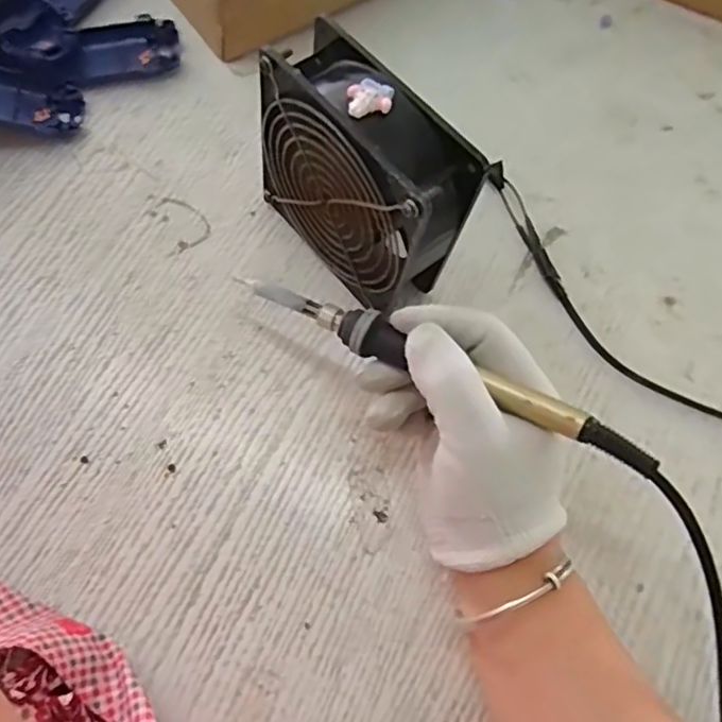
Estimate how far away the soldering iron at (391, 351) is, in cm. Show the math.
Edge pixels: (259, 281), (654, 473)
Physical size across the line of sight ≈ 20.8 cm
Size in the image = sqrt((654 - 259)^2 + (473 - 281)^2) = 439 px
Focal length ≈ 630 px
Distance from the camera = focal length * physical size / size in the image = 630 * 20.8 / 439 = 29.8 cm
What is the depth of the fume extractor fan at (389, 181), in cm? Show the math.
Edge pixels: (259, 56), (457, 239)
Physical size across the line of sight ≈ 14.7 cm
Size in the image = sqrt((457 - 259)^2 + (239 - 56)^2) = 270 px
Distance from the camera = focal length * physical size / size in the image = 630 * 14.7 / 270 = 34.3 cm
